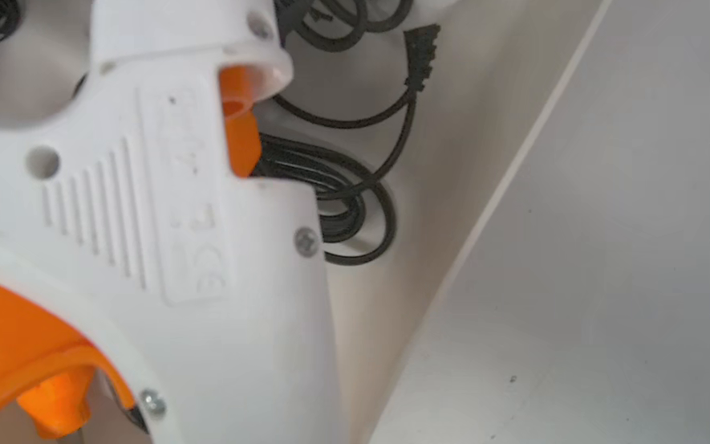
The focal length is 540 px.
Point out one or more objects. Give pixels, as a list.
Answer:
- storage box (593, 20)

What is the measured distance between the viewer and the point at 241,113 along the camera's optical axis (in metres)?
0.095

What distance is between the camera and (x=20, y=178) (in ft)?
0.224

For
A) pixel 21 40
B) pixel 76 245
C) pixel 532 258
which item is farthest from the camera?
pixel 532 258

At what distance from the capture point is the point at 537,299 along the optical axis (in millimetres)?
235

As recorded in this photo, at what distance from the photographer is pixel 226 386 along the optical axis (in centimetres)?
7.6

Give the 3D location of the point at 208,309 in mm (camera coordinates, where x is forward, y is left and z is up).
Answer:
(76, 21, -12)

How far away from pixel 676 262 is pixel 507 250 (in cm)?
6.3

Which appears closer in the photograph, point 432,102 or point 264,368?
point 264,368

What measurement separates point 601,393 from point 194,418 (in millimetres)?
202

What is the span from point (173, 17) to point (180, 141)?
0.019 m

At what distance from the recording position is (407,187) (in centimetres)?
22.1

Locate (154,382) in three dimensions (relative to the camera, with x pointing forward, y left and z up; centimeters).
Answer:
(7.2, 2.8, -2.1)

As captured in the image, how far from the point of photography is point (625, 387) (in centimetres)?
24.1

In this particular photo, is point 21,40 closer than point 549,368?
Yes

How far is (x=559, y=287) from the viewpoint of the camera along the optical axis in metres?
0.237

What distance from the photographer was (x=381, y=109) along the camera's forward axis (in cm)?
22.2
